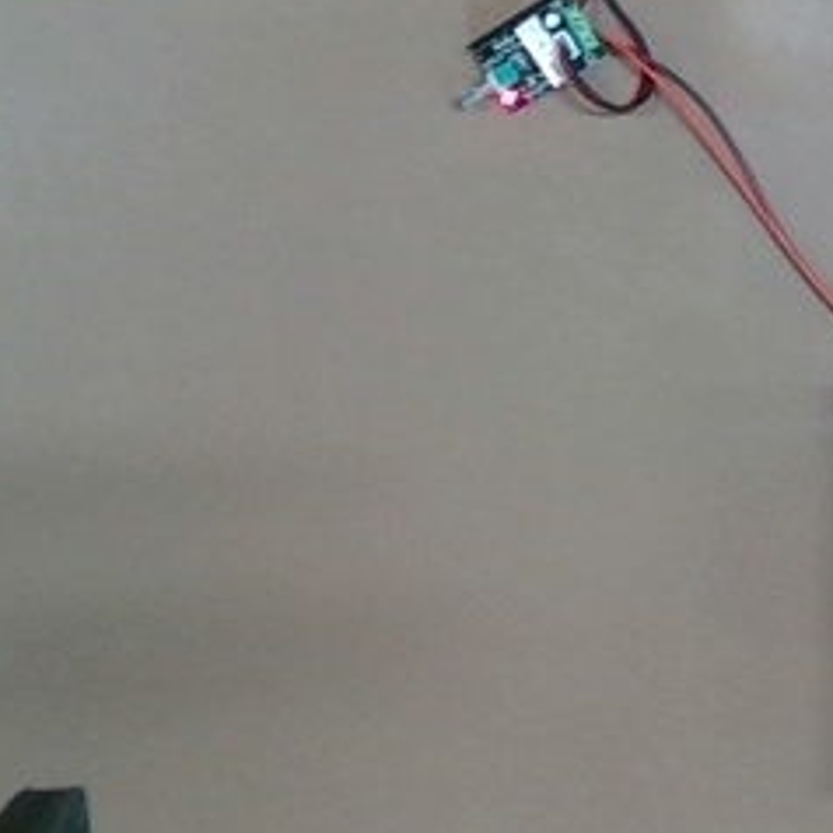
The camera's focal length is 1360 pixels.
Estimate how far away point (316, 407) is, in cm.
59.9
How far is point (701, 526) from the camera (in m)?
0.609
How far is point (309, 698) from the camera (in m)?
0.606
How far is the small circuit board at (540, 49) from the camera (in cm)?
59.2
